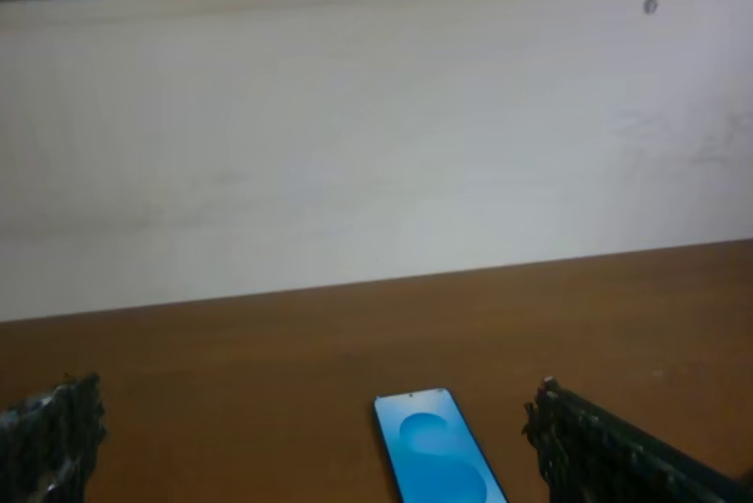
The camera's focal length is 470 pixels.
You point straight at the phone at (442, 467) after moving 9.2 cm to the right and 24.9 cm down.
The z-distance from the camera to the phone at (442, 467) is 37.0 cm.
